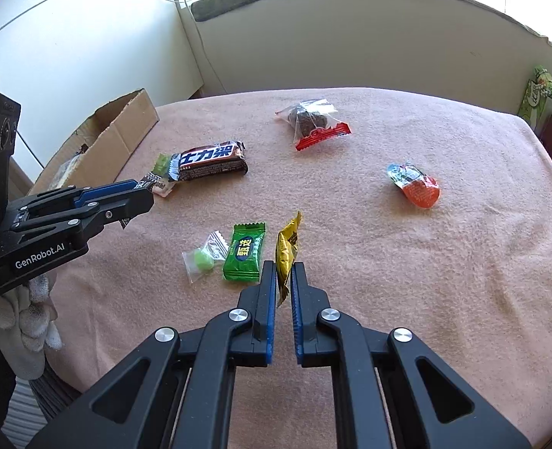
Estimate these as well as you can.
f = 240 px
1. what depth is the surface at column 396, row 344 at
Depth: 6.3 centimetres.
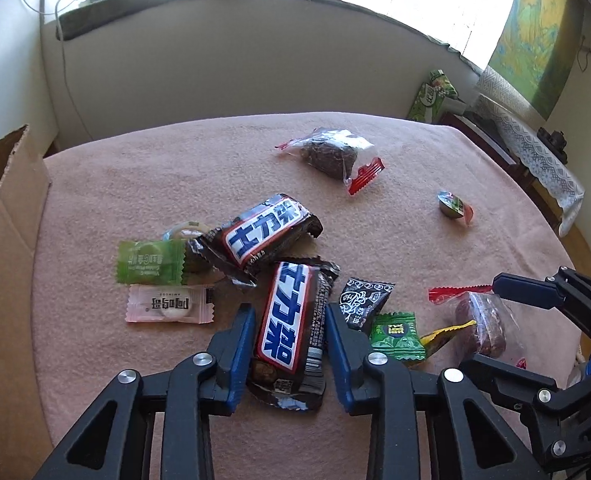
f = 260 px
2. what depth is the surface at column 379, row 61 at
Depth: 63.9 centimetres.
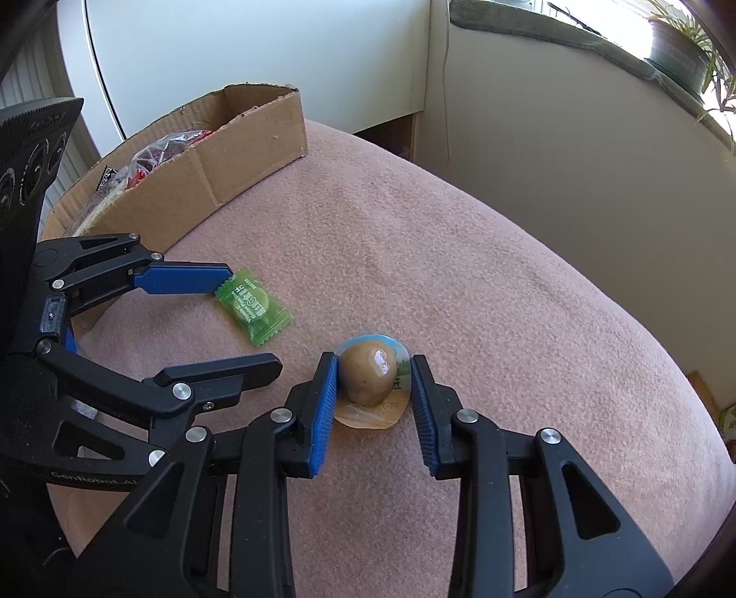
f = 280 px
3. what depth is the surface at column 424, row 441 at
Depth: 8.0 centimetres.
